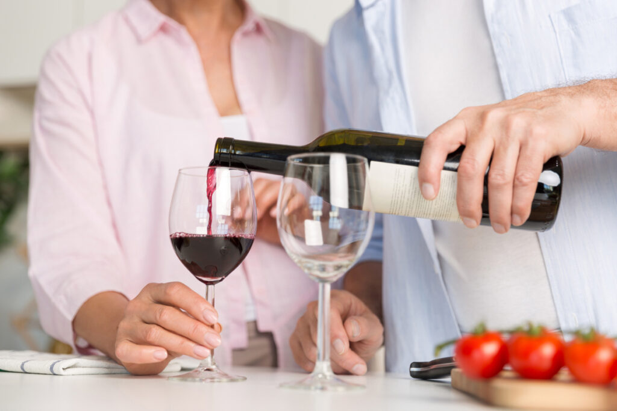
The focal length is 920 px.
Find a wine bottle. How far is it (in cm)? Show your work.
Location: (395, 173)
Edge pixels: (217, 141), (558, 203)
Size in the image = √((558 - 217)² + (203 - 141)²) = 347 px
Real size ≈ 32.6 cm
Distance = focal length · real size / size in the image = 920 · 32.6 / 347 = 86.4 cm
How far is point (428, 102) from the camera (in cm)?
112.3
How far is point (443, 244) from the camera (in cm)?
111.2
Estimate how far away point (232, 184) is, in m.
0.855
